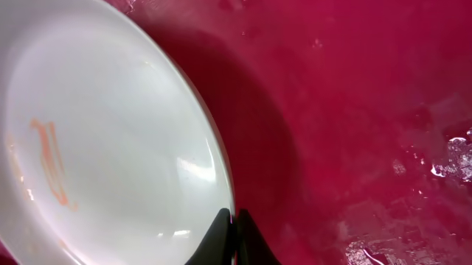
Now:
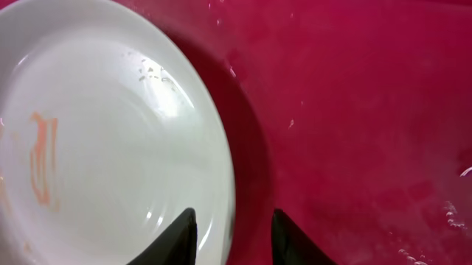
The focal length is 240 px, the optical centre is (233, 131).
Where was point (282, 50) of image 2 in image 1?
out of view
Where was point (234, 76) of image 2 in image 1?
out of view
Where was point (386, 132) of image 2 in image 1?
[416, 49]
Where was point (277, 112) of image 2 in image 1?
[301, 31]
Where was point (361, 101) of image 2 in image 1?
[393, 16]
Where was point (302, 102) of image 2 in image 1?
[328, 19]
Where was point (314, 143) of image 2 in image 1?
[339, 64]
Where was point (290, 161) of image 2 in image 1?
[313, 84]
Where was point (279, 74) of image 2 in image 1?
out of view
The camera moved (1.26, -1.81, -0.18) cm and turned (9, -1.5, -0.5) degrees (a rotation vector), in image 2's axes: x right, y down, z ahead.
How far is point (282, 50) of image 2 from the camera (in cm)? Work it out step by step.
Same point in image 1: out of view, so can't triangulate
Depth ~ 10.9 cm
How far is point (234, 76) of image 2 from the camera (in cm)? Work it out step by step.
Same point in image 1: out of view, so can't triangulate
Depth ~ 11.5 cm
